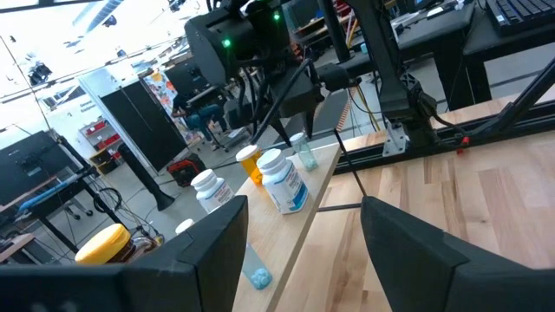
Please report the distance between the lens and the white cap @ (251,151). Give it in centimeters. around 50.2cm
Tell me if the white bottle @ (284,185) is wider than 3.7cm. yes
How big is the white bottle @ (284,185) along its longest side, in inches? around 3.6in
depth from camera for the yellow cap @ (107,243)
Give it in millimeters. around 252mm
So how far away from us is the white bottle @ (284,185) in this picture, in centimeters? around 36.9cm
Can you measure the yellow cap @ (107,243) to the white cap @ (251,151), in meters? around 0.286m
